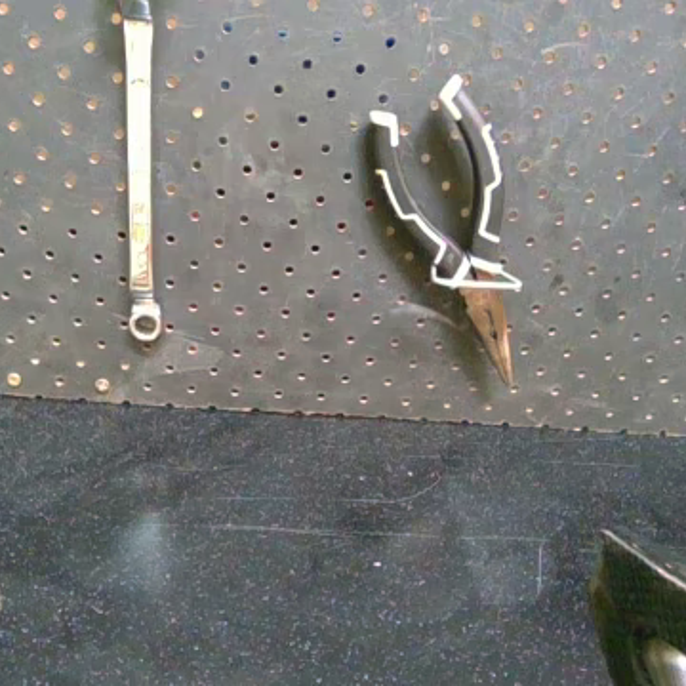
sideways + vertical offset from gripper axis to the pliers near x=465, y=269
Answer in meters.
Shift 0.09 meters to the right and 0.04 meters down.

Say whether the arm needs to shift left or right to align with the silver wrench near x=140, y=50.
My answer: left.

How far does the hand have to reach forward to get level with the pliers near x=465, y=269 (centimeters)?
25 centimeters along the approach axis.

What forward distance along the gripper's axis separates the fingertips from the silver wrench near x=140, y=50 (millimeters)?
251 millimeters along the approach axis.

